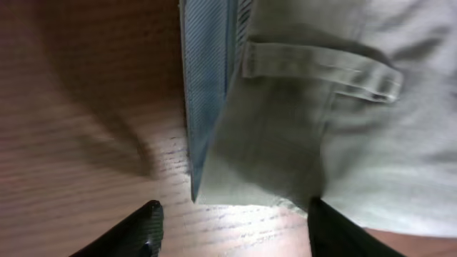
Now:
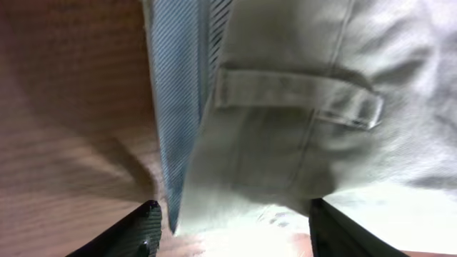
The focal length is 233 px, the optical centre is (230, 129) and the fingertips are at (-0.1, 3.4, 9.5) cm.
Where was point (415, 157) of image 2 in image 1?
[432, 131]
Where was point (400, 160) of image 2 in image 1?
[418, 135]
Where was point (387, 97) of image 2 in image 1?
[406, 73]
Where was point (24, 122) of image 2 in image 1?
[47, 96]
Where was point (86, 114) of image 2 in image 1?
[107, 91]
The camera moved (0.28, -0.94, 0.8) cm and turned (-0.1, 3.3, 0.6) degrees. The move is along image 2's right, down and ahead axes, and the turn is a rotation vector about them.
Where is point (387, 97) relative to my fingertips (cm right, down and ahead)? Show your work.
In image 1: (406, 73)
Lens distortion: small
Without the rotation = (406, 73) rotated by (0.1, -3.3, -0.6) degrees = (385, 73)
Shift in y = 73 - 97 = -24 px
Pixels from centre = 73 - 129 = -56 px
Depth = (focal length * move down - pixels from centre * move ahead) / shift = (233 * (-0.94) - (-56) * 0.8) / (-24) = (-219.02 - (-44.8)) / (-24) = -174.22 / (-24) = 7.3 cm
Right of the camera = (x - centre x) * depth / focal length = (387 - 230) * 7.3 / 233 = 4.9 cm
Down from the camera = (y - centre y) * depth / focal length = (97 - 129) * 7.3 / 233 = -1.0 cm
Offset = (right, down, depth) - fingertips = (4.9, -1.0, 7.3) - (-0.1, 3.4, 9.5) = (5.0, -4.4, -2.2) cm
Is that point where the fingertips would close? no
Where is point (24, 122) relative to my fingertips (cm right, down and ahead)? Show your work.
In image 1: (47, 96)
Lens distortion: small
Without the rotation = (47, 96) rotated by (0.1, -3.3, -0.6) degrees = (24, 96)
Shift in y = 96 - 122 = -26 px
Pixels from centre = 96 - 129 = -33 px
Depth = (focal length * move down - pixels from centre * move ahead) / shift = (233 * (-0.94) - (-33) * 0.8) / (-26) = (-219.02 - (-26.4)) / (-26) = -192.62 / (-26) = 7.4 cm
Right of the camera = (x - centre x) * depth / focal length = (24 - 230) * 7.4 / 233 = -6.5 cm
Down from the camera = (y - centre y) * depth / focal length = (122 - 129) * 7.4 / 233 = -0.2 cm
Offset = (right, down, depth) - fingertips = (-6.5, -0.2, 7.4) - (-0.1, 3.4, 9.5) = (-6.4, -3.6, -2.1) cm
Is that point where the fingertips would close? no
